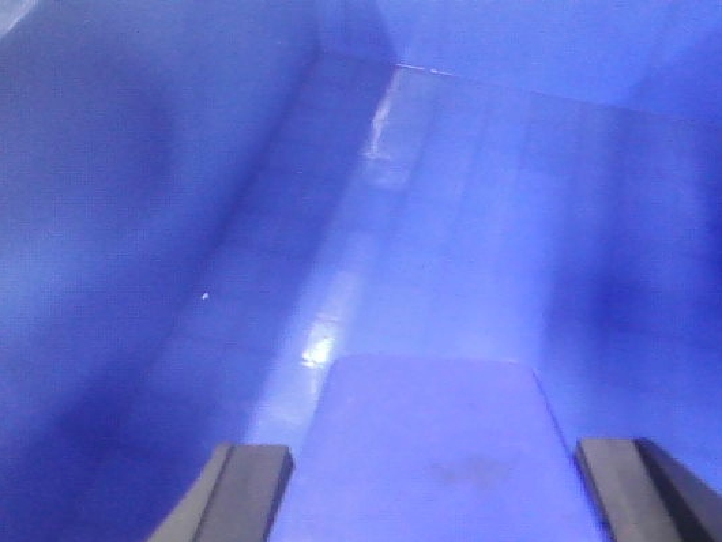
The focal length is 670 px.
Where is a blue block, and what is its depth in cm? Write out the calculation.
Position in the image: (437, 527)
Edge pixels: (282, 504), (590, 504)
Apparent size = 590 - 282 = 308 px
Real size: about 4.0 cm
Distance = focal length * real size / apparent size = 670 * 4.0 / 308 = 8.7 cm
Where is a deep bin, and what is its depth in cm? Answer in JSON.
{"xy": [606, 196], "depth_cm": 41.7}
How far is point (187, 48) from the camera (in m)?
0.302
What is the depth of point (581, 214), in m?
0.408
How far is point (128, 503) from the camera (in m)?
0.292
